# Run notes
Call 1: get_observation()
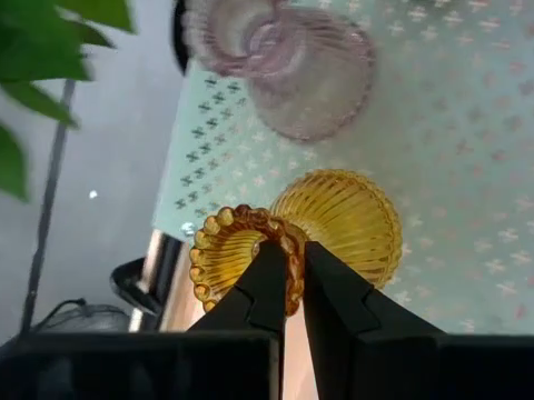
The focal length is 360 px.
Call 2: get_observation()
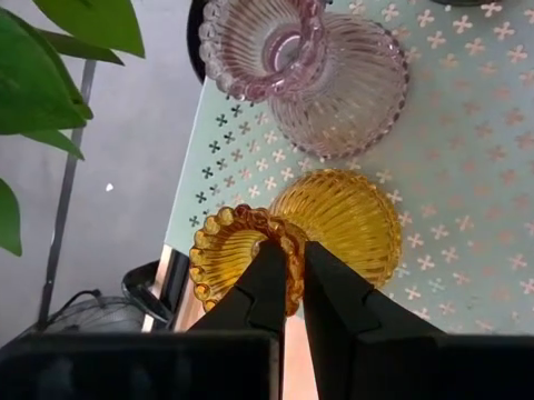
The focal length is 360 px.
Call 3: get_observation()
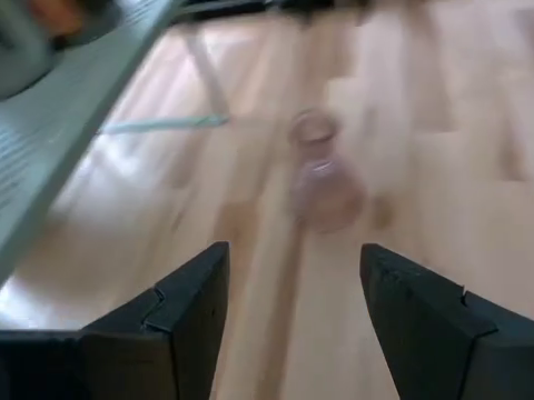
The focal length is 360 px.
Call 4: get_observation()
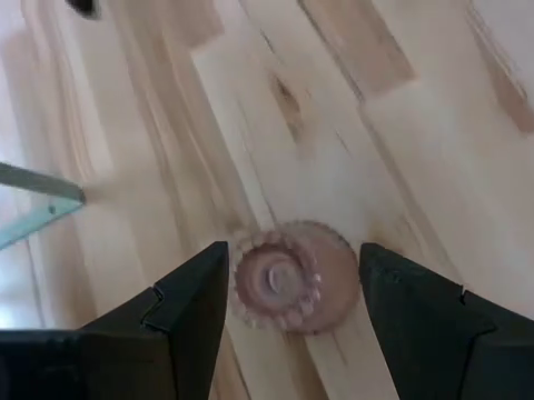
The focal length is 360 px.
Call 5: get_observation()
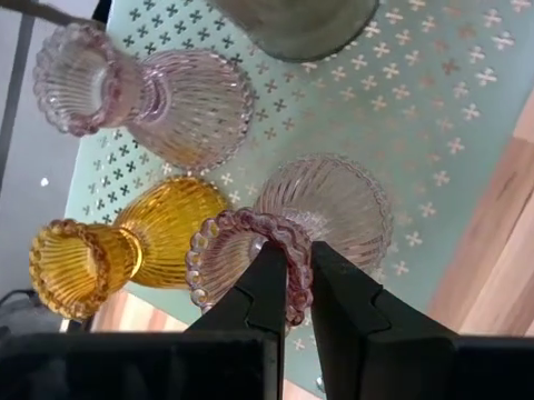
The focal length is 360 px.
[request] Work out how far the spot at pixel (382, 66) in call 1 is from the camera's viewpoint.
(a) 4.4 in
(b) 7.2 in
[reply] (b) 7.2 in
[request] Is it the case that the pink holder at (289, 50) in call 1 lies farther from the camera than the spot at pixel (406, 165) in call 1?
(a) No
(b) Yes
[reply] (a) No
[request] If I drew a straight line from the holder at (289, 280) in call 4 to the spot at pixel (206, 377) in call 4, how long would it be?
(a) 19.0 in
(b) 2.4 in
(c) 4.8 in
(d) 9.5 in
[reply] (b) 2.4 in
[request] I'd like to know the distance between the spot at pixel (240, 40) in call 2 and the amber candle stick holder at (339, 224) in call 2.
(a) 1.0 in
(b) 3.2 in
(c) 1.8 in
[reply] (b) 3.2 in
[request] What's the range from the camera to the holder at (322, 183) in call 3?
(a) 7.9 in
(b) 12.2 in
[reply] (b) 12.2 in
